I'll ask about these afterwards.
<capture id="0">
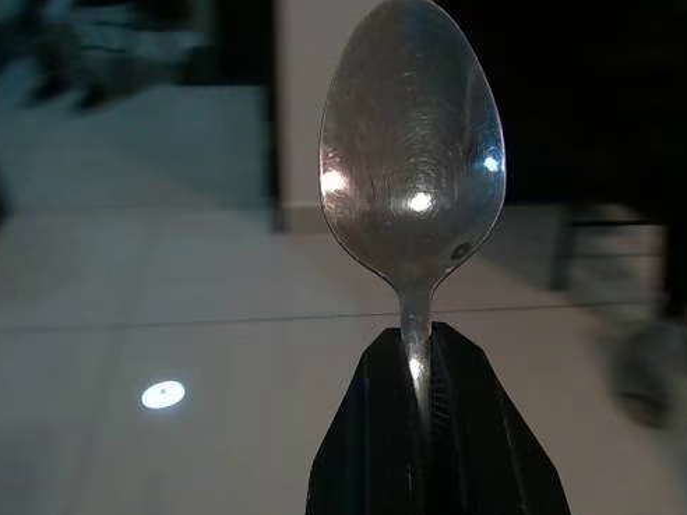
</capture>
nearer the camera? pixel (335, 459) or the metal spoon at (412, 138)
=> Pixel (335, 459).
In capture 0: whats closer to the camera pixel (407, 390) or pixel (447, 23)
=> Pixel (407, 390).
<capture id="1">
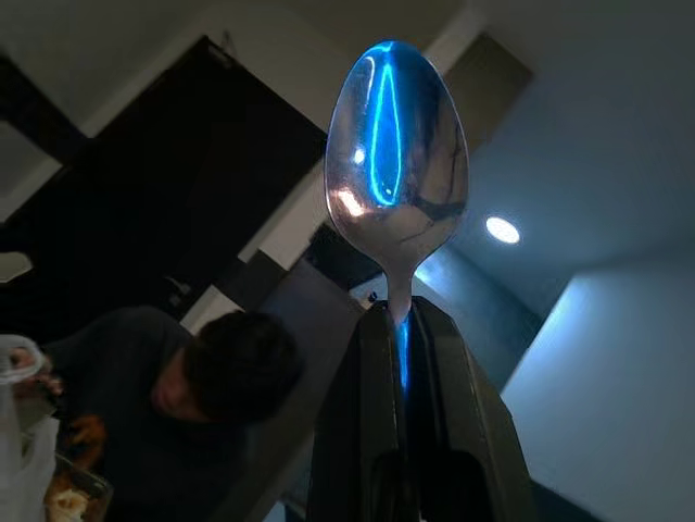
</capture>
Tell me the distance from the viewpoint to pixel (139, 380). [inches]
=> 34.7 inches.
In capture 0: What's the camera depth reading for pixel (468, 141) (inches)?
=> 4.6 inches.
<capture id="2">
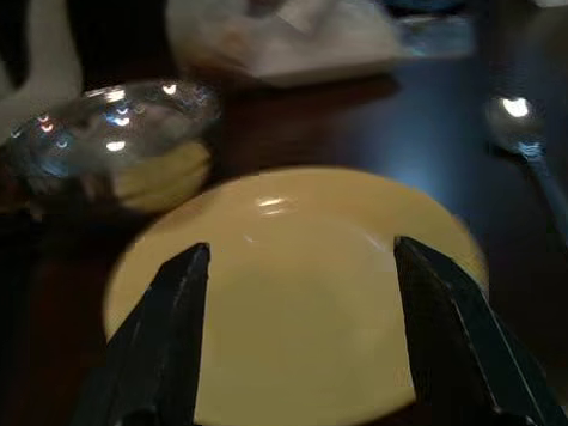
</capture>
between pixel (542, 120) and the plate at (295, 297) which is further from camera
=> Pixel (542, 120).
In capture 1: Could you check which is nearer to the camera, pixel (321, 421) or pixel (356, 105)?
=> Pixel (321, 421).
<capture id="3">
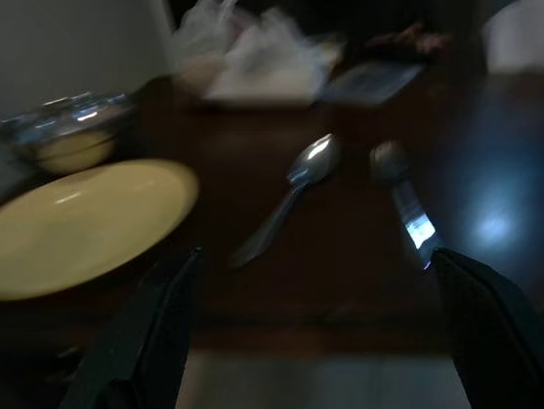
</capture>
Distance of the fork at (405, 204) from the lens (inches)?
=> 13.0 inches.
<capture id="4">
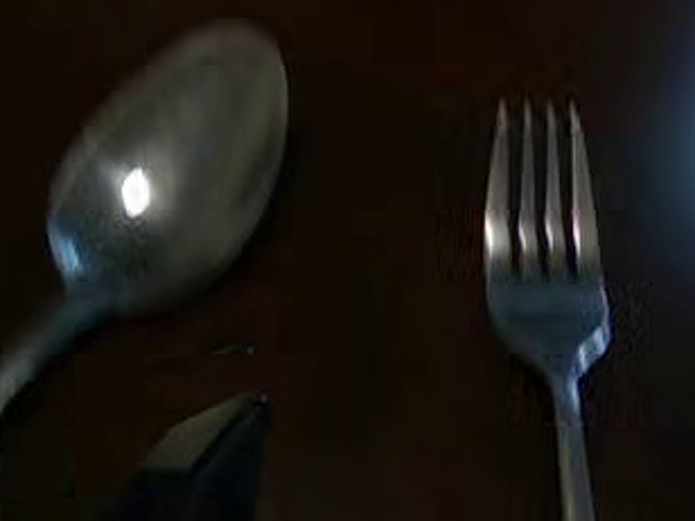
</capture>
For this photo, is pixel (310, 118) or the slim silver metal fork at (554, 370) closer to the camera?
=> The slim silver metal fork at (554, 370).
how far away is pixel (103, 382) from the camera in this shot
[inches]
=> 6.3 inches.
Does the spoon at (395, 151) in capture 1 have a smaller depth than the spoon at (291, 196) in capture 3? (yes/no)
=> Yes.
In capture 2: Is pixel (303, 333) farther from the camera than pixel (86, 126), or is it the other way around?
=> Pixel (86, 126).
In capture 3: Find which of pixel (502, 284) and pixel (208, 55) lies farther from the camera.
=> Pixel (208, 55).
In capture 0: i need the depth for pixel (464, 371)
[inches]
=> 3.4 inches.
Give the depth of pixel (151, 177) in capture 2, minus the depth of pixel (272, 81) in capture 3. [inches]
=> -9.7 inches.
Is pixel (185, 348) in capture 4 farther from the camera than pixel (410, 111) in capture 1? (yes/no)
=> Yes.
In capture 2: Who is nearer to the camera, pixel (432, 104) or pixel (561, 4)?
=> Pixel (432, 104).
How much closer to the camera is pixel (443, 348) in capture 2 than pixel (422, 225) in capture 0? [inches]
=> 1.1 inches.
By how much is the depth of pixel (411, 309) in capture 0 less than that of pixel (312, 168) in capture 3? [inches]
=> 11.6 inches.
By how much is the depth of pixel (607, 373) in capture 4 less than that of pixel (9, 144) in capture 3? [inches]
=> 13.3 inches.
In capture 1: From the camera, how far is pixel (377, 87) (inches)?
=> 4.9 inches.
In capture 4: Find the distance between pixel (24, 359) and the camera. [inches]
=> 6.4 inches.
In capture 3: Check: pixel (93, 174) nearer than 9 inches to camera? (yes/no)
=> No.
